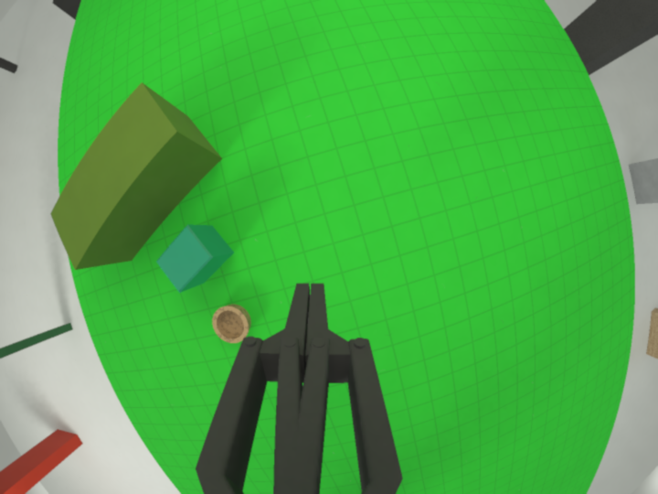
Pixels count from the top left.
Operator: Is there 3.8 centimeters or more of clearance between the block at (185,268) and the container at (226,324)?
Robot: no
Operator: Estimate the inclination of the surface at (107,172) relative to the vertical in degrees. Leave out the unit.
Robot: 90
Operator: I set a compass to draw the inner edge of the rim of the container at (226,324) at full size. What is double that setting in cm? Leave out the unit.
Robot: 2.5
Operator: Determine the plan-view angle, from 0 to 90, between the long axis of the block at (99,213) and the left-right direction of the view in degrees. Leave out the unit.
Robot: 41
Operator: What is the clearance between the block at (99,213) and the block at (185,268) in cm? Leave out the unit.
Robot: 3.8
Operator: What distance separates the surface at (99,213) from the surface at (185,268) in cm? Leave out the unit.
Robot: 7.7
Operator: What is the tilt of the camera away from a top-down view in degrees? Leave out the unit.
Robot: 4
